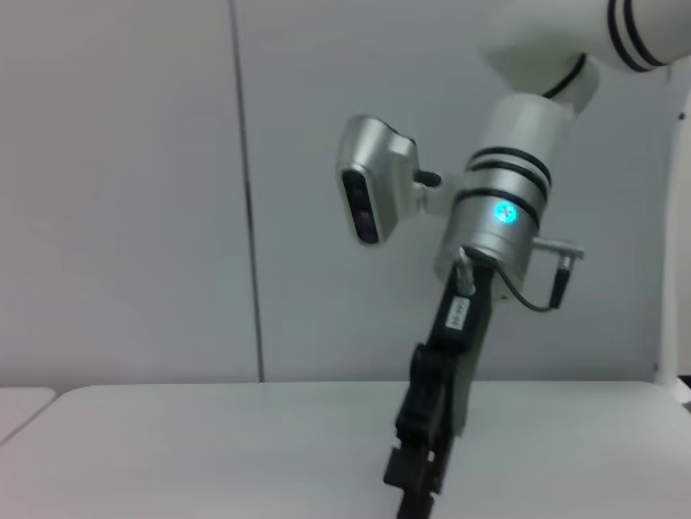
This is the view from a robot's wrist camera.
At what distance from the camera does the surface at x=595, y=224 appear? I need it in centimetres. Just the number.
73.1
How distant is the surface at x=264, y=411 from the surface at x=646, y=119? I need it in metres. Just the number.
0.420
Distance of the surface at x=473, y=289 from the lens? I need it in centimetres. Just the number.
47.5
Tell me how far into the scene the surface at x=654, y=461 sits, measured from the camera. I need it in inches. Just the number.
23.2
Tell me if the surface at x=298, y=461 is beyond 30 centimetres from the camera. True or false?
True
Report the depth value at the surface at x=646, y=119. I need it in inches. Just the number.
27.9
